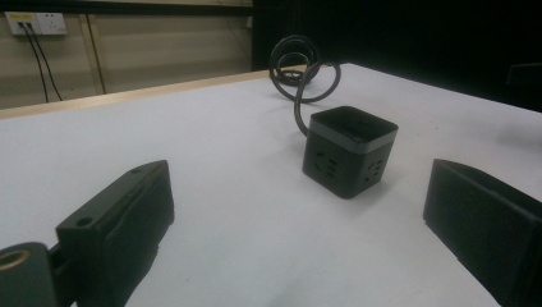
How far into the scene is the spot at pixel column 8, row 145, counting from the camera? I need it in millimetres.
261
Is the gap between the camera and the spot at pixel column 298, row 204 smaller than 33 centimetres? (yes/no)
yes
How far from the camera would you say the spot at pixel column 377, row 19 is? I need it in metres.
0.937
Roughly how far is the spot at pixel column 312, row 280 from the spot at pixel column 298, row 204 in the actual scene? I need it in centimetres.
6.9
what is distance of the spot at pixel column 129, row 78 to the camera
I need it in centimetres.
140.4
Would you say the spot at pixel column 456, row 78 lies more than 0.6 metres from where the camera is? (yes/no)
yes
